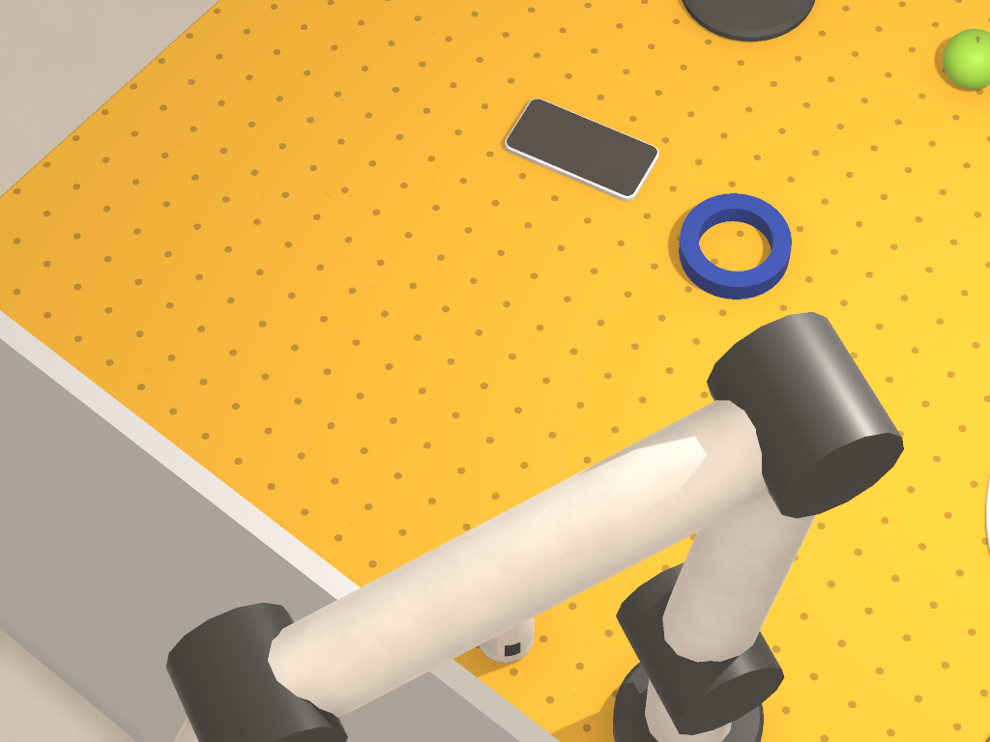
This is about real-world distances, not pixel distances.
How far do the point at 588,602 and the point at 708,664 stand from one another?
0.302 meters

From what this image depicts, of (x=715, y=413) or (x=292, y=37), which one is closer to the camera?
(x=715, y=413)

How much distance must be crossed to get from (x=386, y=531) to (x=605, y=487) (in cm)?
60.7

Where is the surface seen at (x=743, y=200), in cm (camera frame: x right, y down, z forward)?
(25.5, -17.5, 261.2)

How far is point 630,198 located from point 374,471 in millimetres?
408

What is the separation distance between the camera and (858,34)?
9.013ft

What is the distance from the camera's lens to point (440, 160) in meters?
2.668

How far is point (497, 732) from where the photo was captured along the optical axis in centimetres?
202.7

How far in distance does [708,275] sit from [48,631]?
88.6 cm

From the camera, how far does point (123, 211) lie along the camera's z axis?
2638 mm

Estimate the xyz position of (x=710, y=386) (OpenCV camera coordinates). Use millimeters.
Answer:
(160, 12, 1898)

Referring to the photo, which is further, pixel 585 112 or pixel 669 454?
pixel 585 112

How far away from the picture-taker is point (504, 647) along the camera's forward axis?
2.348m

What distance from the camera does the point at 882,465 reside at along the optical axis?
1879 mm

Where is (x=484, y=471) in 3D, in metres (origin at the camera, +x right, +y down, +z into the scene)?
(-0.010, 0.098, 2.483)

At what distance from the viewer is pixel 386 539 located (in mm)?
2447

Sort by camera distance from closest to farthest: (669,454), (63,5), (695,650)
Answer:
(669,454), (695,650), (63,5)

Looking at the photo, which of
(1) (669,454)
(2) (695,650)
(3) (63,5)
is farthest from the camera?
(3) (63,5)

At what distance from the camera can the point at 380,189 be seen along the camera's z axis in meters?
2.650

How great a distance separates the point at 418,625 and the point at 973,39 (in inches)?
43.07

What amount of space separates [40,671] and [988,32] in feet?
4.368

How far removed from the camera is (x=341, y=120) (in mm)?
2694
